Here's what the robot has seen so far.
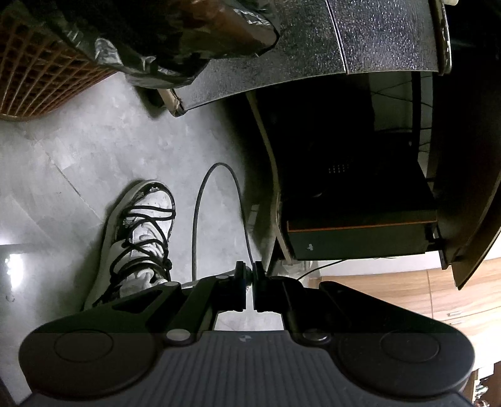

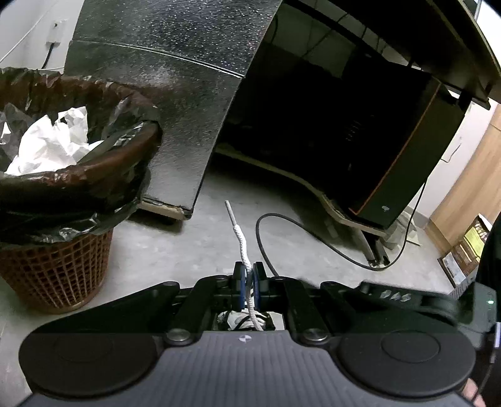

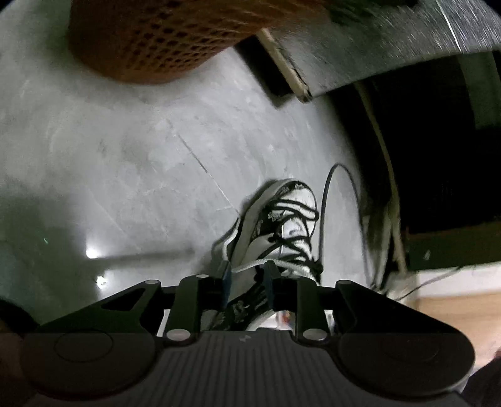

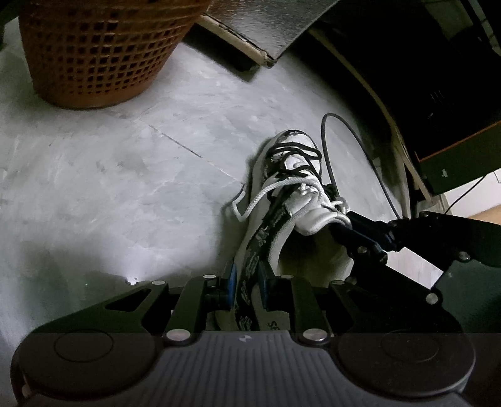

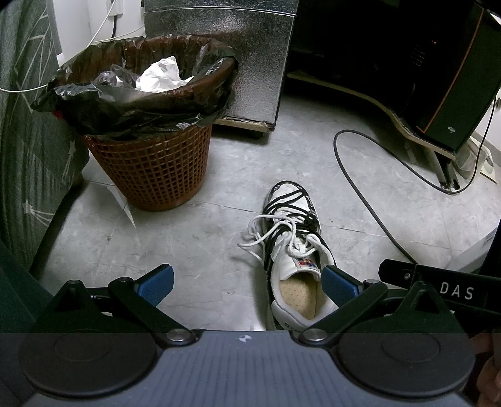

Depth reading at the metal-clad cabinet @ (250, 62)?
about 397 millimeters
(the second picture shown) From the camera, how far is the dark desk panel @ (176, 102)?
about 308 millimeters
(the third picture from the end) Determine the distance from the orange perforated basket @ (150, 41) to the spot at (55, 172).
about 132 millimeters
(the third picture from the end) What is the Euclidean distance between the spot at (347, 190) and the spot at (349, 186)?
about 22 millimeters
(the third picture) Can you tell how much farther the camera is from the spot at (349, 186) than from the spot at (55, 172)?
about 428 millimeters
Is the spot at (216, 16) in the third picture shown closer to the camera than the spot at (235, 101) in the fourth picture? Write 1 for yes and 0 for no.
1
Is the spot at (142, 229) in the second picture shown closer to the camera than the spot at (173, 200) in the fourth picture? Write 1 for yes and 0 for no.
0
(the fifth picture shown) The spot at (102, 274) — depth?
about 359 millimeters
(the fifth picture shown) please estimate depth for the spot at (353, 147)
about 617 millimeters
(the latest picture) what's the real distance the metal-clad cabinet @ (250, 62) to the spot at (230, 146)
about 218 millimeters
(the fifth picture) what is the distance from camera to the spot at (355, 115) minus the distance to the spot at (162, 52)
about 365 millimeters
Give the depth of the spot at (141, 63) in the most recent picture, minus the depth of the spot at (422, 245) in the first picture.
-203 millimeters
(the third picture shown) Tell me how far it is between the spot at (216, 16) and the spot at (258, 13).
about 31 millimeters
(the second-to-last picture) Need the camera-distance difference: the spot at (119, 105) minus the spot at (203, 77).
about -91 millimeters
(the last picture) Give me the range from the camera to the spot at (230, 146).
about 561 millimeters
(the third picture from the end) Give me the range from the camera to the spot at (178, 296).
about 84 millimeters
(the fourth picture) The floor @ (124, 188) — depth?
about 213 millimeters
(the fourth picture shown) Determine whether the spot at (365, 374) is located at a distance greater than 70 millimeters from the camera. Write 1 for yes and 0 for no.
0
